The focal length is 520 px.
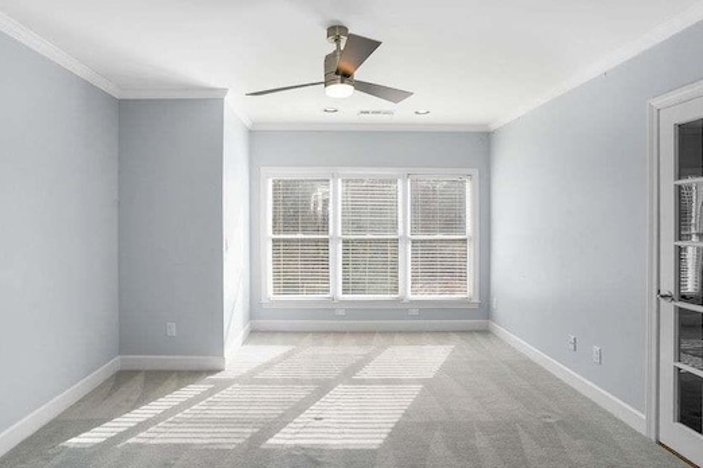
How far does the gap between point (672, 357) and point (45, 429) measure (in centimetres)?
394

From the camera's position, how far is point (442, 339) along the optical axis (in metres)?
6.09

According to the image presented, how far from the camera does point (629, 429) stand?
3.49 meters

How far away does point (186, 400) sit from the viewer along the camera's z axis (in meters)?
3.98

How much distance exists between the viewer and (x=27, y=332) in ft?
10.6

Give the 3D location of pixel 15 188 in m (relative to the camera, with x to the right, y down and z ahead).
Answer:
(-2.05, -0.28, 3.11)

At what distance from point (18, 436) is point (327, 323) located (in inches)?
147

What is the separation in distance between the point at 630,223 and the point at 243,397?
3077 millimetres

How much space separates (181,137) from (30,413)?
253cm

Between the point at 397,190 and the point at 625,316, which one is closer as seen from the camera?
the point at 625,316

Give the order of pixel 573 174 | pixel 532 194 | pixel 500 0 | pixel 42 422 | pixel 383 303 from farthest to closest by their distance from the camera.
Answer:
pixel 383 303 > pixel 532 194 > pixel 573 174 > pixel 42 422 > pixel 500 0

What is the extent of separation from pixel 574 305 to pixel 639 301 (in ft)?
2.93

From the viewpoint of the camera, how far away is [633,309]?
354cm

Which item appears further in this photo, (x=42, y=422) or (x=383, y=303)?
(x=383, y=303)

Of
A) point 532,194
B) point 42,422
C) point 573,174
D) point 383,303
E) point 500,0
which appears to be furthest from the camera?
point 383,303

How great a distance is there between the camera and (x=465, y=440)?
3.29 metres

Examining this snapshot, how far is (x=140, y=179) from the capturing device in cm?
469

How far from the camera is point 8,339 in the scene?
3.04 metres

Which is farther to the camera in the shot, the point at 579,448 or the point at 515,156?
the point at 515,156

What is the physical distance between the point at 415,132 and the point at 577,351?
3275mm

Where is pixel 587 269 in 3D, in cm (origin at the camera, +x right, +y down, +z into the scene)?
(185, 28, 414)

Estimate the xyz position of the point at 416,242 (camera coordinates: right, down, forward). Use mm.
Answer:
(817, 108, 6577)

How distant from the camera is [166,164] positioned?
4.70m
